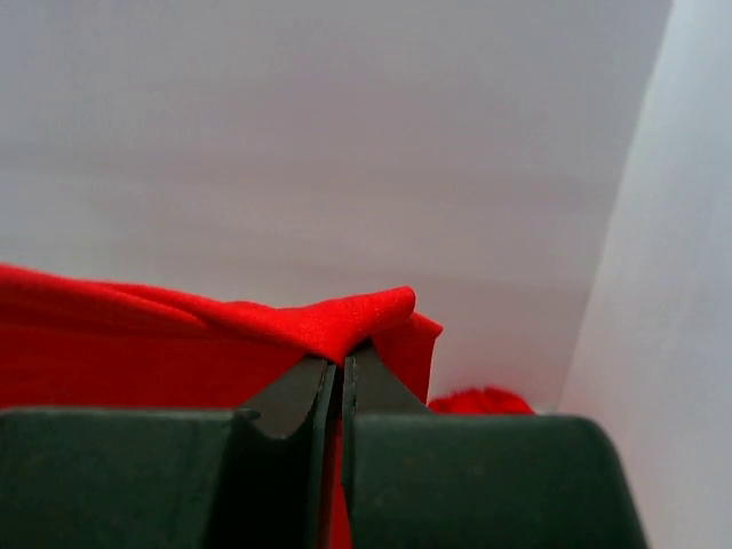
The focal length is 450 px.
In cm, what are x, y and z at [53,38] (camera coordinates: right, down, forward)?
(-51.3, -39.9, 72.7)

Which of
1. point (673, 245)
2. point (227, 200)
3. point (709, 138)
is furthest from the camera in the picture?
point (227, 200)

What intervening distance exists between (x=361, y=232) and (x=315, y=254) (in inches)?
3.88

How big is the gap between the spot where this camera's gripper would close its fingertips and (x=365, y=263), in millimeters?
672

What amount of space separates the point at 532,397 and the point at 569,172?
0.447 metres

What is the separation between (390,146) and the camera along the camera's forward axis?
727 millimetres

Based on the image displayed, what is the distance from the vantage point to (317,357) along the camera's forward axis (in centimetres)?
10.8

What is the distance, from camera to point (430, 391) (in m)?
0.922

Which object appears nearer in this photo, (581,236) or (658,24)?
(658,24)

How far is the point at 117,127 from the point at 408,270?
57.2 centimetres

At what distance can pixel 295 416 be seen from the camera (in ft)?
0.237

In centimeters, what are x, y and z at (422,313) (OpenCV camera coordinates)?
(10.6, 6.1, 84.7)

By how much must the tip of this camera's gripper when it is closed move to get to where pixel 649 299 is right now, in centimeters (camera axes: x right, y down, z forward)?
(37.4, 0.6, 42.8)

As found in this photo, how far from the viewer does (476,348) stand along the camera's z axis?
862mm

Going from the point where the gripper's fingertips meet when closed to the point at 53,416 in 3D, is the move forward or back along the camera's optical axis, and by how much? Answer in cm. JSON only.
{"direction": "back", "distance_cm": 11.6}

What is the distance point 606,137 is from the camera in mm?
675

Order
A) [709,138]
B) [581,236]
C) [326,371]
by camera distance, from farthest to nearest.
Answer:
[581,236], [709,138], [326,371]

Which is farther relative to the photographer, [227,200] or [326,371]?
[227,200]

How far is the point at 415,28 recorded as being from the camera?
2.131 feet

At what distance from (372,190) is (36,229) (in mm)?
685

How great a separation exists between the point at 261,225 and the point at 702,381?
68.0 centimetres

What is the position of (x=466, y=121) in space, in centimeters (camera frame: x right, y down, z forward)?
(15.5, -24.8, 69.4)

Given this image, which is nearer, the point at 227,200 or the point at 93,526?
the point at 93,526

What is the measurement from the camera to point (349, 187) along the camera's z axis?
2.508 feet

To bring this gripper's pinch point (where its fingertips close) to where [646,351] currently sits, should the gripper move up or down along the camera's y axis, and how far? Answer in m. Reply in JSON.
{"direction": "down", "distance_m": 0.074}

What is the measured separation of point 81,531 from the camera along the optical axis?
0.029 metres

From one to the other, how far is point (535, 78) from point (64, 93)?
77.8 cm
